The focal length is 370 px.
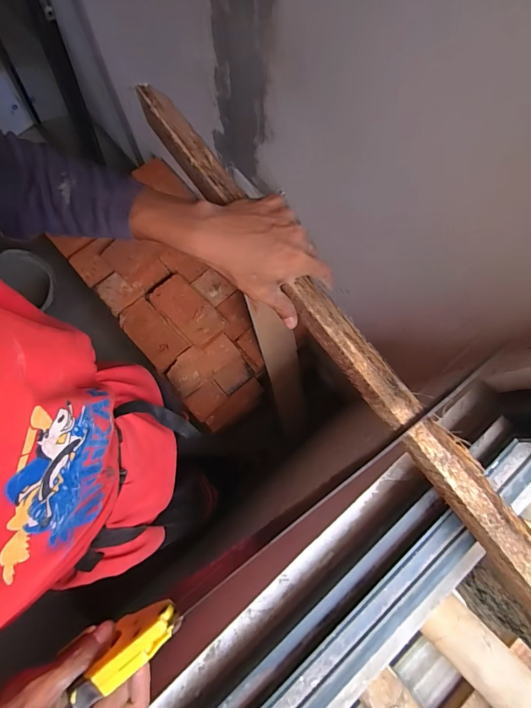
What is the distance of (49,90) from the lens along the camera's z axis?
5.360ft

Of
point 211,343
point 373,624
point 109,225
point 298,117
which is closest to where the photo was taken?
point 109,225

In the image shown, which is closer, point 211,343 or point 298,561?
point 298,561

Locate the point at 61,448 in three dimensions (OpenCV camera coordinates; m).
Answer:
(-0.156, 0.072, 0.280)

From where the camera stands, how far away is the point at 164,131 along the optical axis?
36.5 cm

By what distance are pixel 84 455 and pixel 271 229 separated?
0.852ft

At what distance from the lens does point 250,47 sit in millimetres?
496

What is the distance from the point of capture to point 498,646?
52.7 cm

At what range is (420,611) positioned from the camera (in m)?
0.417

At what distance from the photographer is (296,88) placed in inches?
20.08

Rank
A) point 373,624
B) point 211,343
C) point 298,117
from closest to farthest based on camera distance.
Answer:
point 373,624 < point 298,117 < point 211,343

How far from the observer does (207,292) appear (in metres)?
1.022

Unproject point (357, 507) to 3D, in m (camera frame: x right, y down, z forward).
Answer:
(0.108, 0.180, 0.429)

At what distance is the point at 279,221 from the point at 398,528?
1.113 ft

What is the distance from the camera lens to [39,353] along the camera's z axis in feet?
0.876

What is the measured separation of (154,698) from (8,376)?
37.8 centimetres

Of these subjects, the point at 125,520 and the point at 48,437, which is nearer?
the point at 48,437

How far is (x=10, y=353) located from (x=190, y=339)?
723 millimetres

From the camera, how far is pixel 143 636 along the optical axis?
274 millimetres

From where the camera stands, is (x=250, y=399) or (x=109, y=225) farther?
(x=250, y=399)

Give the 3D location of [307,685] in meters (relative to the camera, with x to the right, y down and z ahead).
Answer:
(0.040, 0.320, 0.353)

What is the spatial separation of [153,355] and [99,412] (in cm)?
65.6

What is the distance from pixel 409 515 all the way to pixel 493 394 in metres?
0.188
